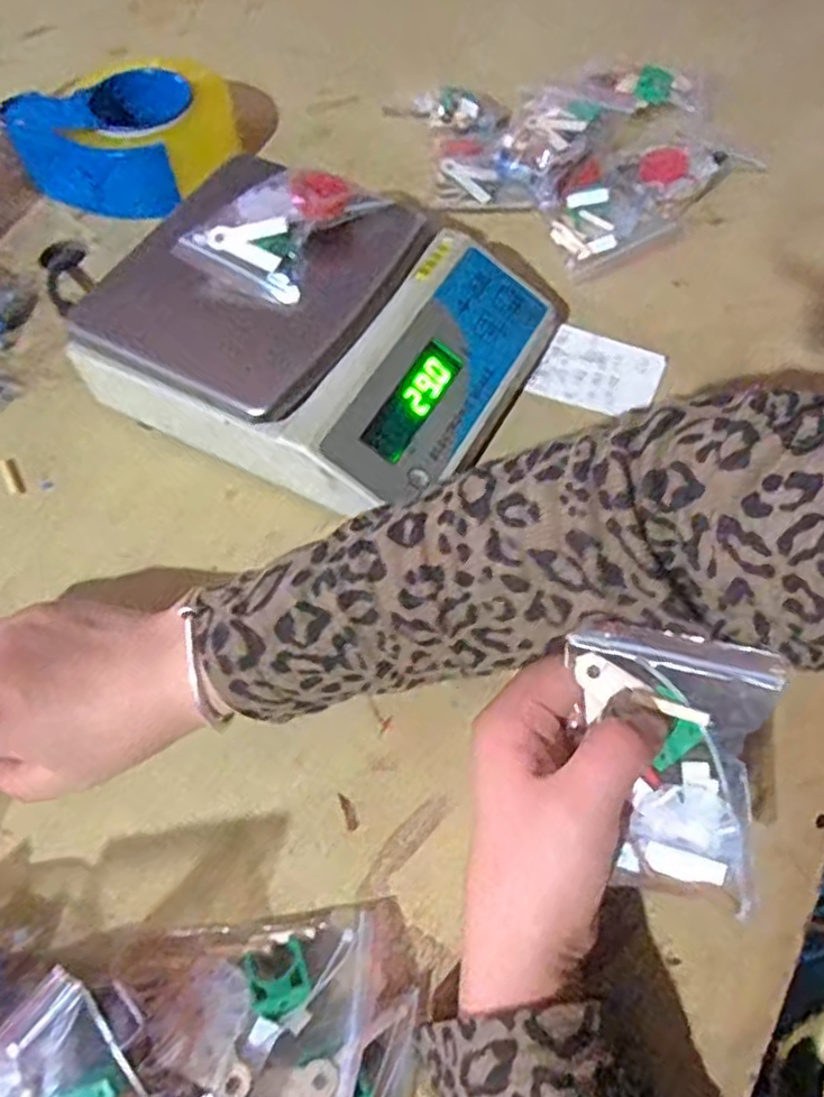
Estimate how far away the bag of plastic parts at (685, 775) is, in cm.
30.7
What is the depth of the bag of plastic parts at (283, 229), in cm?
45.6
